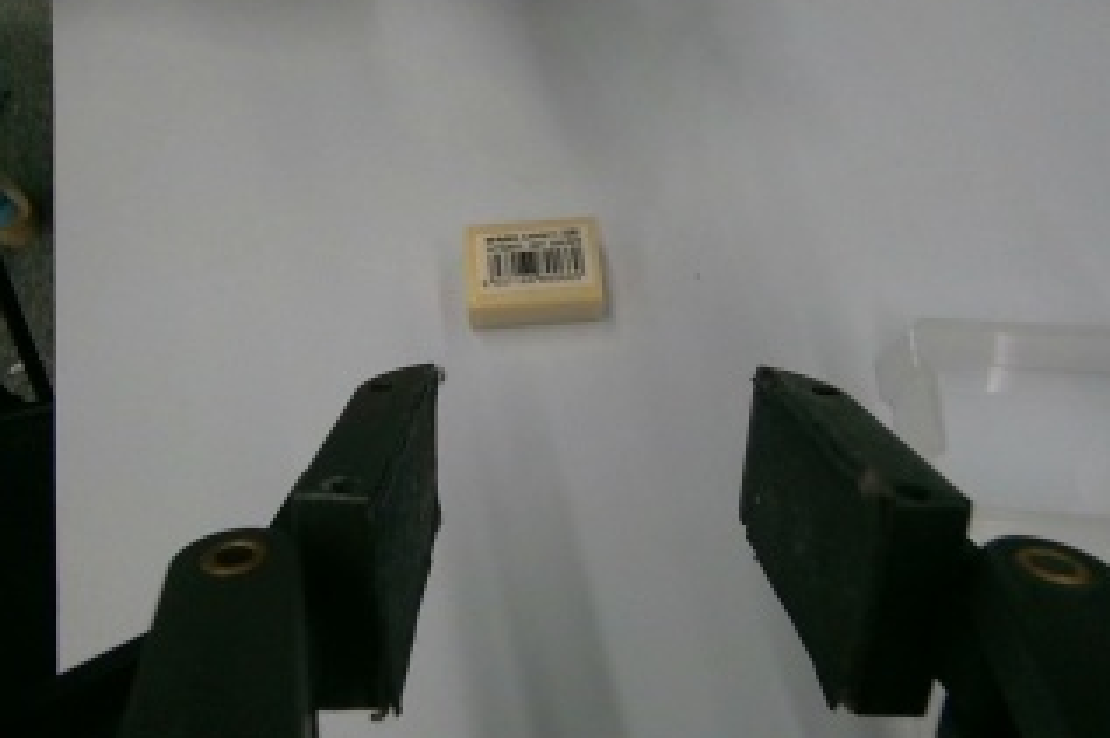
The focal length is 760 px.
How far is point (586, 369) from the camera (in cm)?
18.3
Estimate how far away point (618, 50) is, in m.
0.22
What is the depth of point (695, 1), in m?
0.23
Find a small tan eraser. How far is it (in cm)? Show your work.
Pixel: (537, 285)
Edge pixels: (469, 277), (601, 267)
Apparent span = sqrt((601 - 469)^2 + (277 - 267)^2) = 132 px
True span: about 3.1 cm
Depth = focal length * true span / apparent span = 760 * 3.1 / 132 = 17.8 cm
